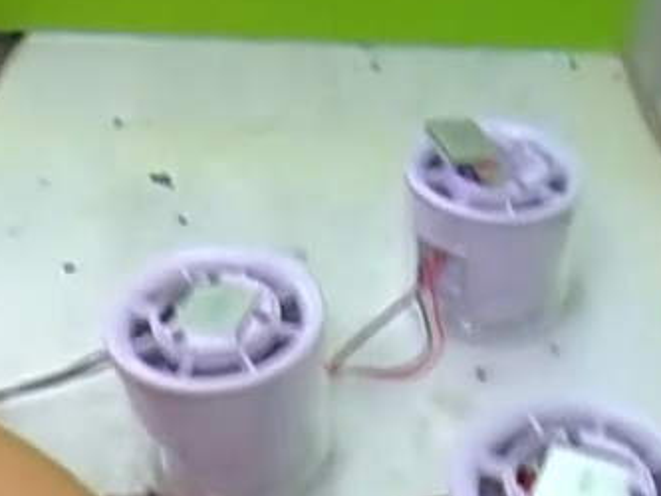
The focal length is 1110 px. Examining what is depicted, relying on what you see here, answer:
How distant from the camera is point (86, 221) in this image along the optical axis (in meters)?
0.435

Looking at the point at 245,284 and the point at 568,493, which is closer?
the point at 568,493

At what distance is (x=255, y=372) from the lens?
28.1 centimetres

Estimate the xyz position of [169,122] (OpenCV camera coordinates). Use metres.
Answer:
(-0.070, -0.055, 0.492)

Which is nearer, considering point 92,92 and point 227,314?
point 227,314

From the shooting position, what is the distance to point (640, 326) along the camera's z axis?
1.223ft

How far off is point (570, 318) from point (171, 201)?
16.6 centimetres

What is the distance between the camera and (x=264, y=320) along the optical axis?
0.295 metres

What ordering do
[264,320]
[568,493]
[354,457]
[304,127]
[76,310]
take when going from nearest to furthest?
[568,493]
[264,320]
[354,457]
[76,310]
[304,127]

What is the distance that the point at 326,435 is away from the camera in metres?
0.327

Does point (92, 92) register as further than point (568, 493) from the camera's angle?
Yes

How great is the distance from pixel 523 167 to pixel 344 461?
108 millimetres

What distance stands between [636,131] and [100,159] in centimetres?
23.0

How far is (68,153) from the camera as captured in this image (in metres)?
0.478

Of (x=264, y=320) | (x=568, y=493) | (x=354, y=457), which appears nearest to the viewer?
(x=568, y=493)

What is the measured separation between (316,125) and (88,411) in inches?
7.31

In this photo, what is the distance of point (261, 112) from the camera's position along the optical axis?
1.611 feet

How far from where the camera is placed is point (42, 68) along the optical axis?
539 millimetres

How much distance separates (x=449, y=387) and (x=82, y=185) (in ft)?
0.609

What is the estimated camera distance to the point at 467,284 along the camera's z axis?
35.8 cm

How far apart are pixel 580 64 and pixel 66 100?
241mm

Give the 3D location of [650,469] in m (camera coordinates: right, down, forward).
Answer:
(0.075, 0.052, 0.255)

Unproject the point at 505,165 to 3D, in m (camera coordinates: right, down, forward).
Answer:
(0.056, -0.026, 0.353)
